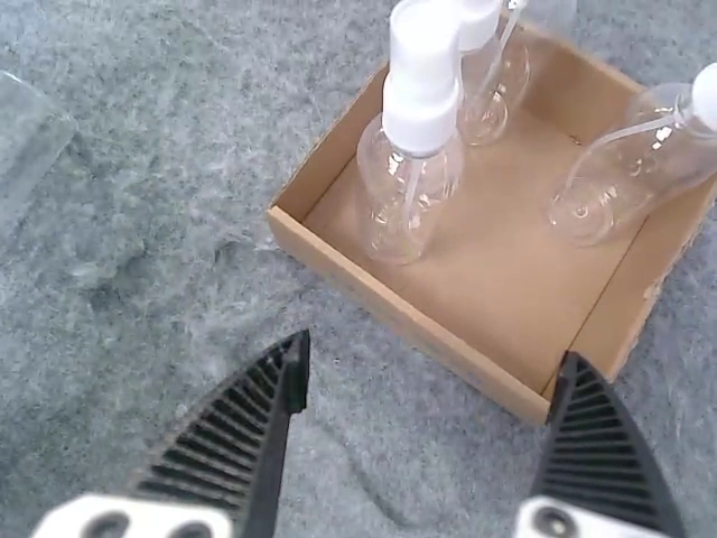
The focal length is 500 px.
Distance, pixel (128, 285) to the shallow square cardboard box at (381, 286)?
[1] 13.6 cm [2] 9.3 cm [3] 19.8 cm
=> 1
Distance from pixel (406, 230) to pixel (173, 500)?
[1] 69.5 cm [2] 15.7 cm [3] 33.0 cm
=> 2
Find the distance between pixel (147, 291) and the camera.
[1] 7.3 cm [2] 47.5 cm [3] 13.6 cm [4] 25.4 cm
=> 4
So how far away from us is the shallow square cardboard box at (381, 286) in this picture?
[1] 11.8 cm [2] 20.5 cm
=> 2
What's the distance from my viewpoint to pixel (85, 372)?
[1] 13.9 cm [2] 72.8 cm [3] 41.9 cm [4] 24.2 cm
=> 4
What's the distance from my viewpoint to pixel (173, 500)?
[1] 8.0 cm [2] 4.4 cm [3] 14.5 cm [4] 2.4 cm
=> 1
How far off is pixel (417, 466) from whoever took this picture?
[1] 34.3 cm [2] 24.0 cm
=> 2
